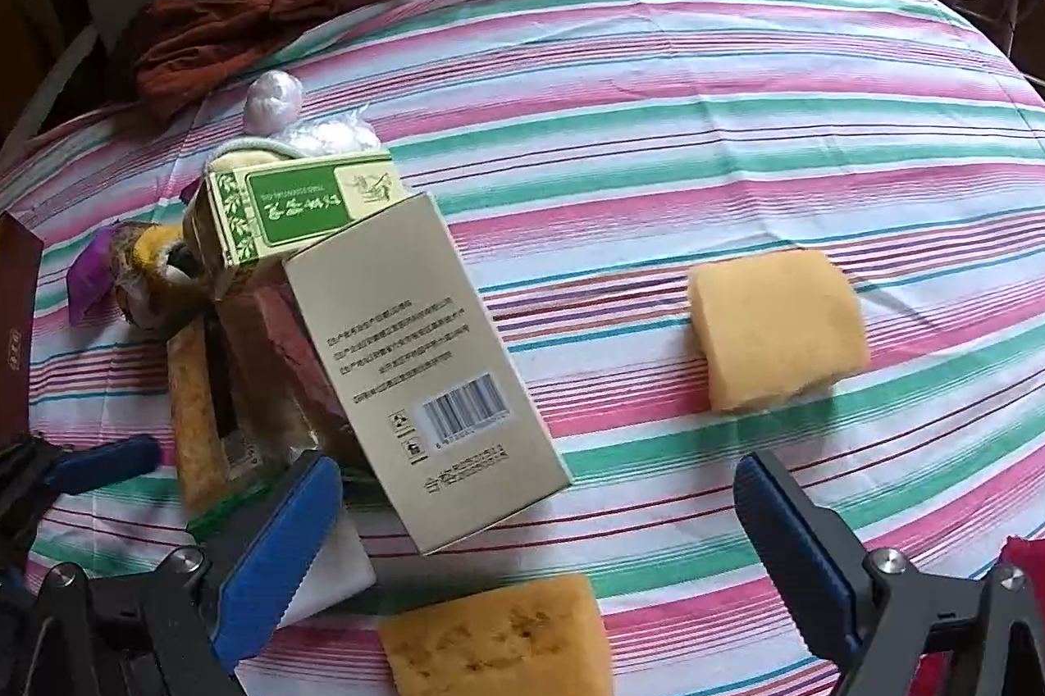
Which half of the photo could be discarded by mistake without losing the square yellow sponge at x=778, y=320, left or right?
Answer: left
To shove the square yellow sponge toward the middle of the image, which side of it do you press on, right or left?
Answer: right
